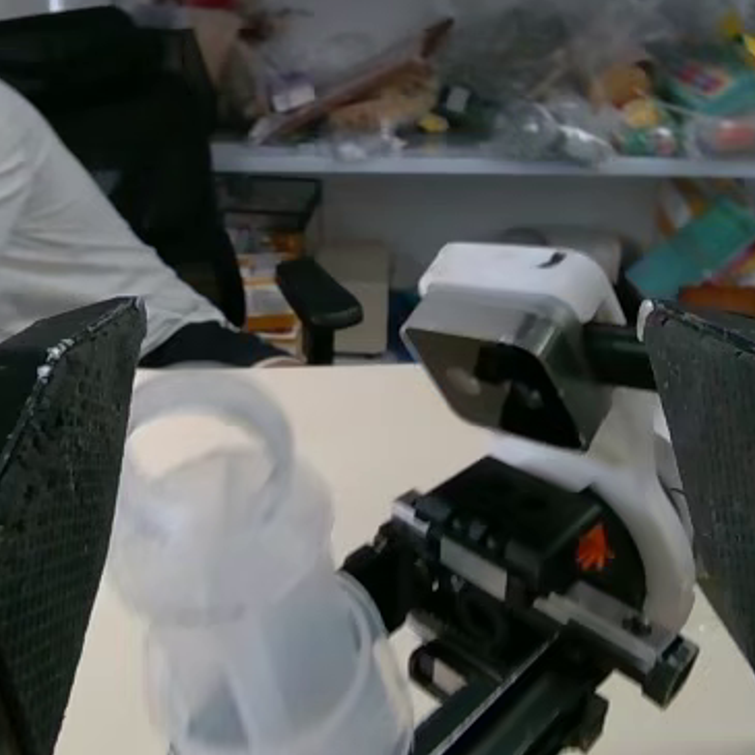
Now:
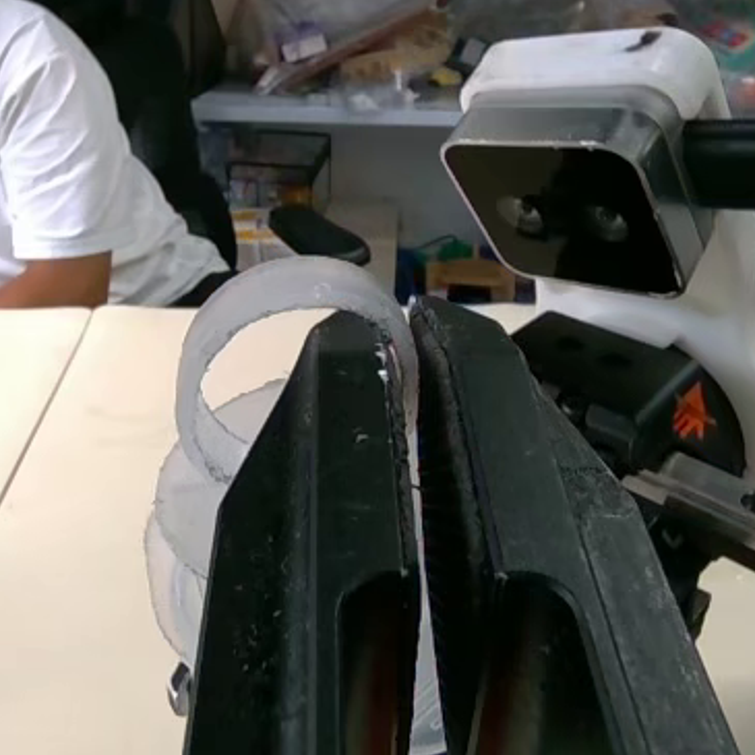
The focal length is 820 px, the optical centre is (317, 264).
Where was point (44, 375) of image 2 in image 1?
hidden
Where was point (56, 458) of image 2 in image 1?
hidden
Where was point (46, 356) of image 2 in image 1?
hidden
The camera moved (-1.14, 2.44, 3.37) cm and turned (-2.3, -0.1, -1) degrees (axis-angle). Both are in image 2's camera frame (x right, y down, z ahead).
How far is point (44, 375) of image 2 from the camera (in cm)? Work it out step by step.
In image 1: hidden, so can't triangulate
Depth by eye ≈ 55.6 cm
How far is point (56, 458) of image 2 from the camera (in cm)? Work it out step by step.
In image 1: hidden, so can't triangulate
Depth by eye ≈ 47.0 cm
